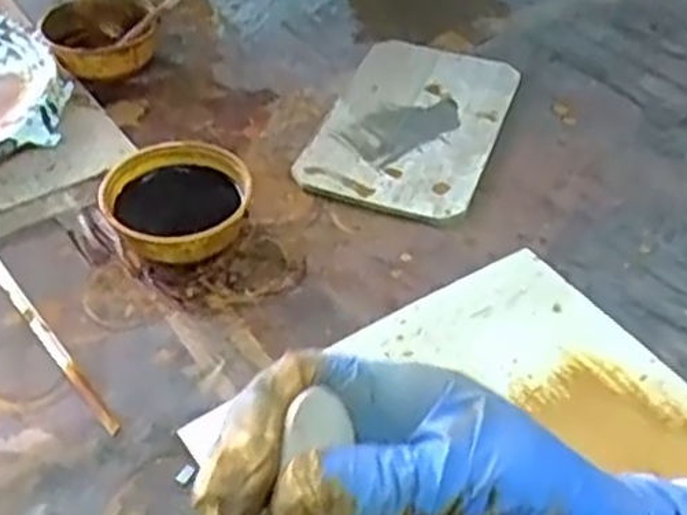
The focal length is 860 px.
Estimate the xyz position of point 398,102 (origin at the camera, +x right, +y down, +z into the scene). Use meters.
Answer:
(0.053, -0.151, 0.829)

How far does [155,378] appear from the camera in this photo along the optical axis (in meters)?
0.61

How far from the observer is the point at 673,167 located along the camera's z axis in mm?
758

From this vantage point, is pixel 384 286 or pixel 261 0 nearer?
pixel 384 286

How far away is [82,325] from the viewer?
63.8 centimetres

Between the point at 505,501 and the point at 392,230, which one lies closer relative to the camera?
the point at 505,501

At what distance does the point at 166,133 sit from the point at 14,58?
7.20 inches

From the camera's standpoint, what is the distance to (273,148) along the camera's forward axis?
0.80m

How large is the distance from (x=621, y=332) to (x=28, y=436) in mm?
421

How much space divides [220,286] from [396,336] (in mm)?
145

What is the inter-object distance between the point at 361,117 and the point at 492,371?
0.983 feet

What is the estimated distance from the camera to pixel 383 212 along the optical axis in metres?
0.72

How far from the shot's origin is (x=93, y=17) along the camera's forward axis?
86.1 centimetres

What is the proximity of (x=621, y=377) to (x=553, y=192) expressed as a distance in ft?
0.65

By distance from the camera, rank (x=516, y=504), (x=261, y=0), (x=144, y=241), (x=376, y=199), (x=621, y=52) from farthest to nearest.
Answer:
(x=261, y=0), (x=621, y=52), (x=376, y=199), (x=144, y=241), (x=516, y=504)

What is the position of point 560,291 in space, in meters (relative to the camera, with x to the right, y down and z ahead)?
(0.167, 0.026, 0.655)

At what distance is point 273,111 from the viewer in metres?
0.83

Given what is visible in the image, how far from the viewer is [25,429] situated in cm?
57.1

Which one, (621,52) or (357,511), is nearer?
(357,511)

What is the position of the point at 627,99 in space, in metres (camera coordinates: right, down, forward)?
(0.277, -0.155, 0.824)

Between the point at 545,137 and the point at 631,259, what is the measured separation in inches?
6.44

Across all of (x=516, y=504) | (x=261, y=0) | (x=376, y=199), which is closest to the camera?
(x=516, y=504)

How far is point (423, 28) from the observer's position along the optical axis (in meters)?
0.99
